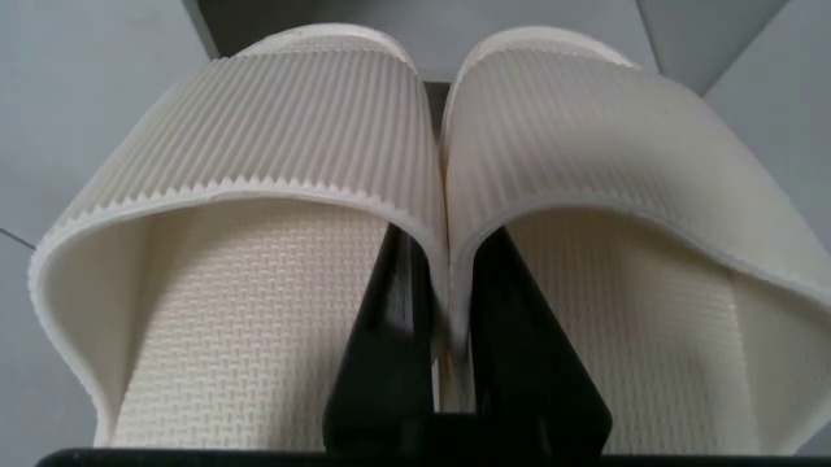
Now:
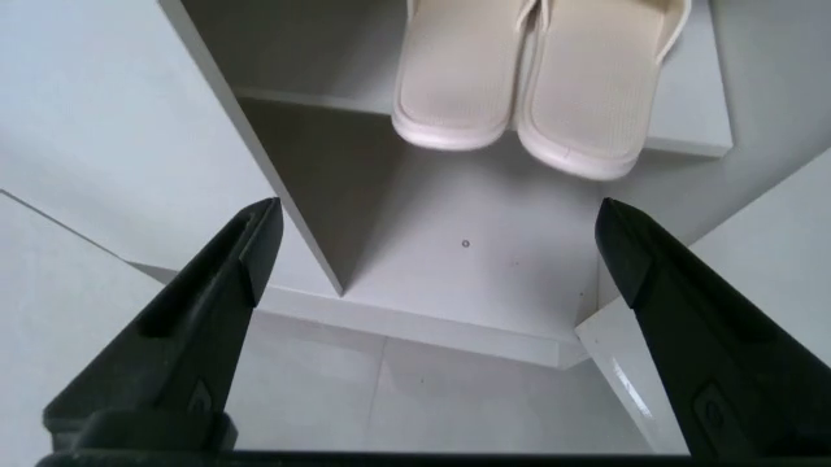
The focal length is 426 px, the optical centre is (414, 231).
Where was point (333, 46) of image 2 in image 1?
[291, 17]
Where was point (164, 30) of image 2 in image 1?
out of view
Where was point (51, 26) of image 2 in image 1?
out of view
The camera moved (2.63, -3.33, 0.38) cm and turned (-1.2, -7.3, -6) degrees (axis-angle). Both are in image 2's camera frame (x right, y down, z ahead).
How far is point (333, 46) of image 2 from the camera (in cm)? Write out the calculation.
Same point in image 1: (291, 17)
Lens distortion: small
Without the rotation = (291, 17) rotated by (1.2, 7.3, 6) degrees = (370, 2)
Parallax in y = 2 - 46 = -44 px
Pixels from centre = 2 - 231 = -229 px
Depth = (focal length * move down - pixels from centre * move ahead) / parallax = (426 * (-3.33) - (-229) * 0.38) / (-44) = (-1418.58 - (-87.02)) / (-44) = -1331.56 / (-44) = 30.3 cm
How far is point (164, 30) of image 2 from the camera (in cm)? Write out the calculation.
Same point in image 1: out of view, so can't triangulate
Depth: about 17.5 cm
